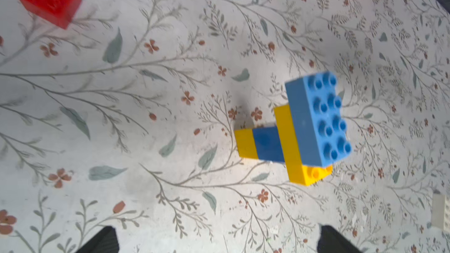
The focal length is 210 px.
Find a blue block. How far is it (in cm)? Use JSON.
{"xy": [315, 102], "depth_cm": 15.1}
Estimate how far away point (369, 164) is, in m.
0.359
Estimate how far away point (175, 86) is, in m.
0.226
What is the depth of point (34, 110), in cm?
17.3
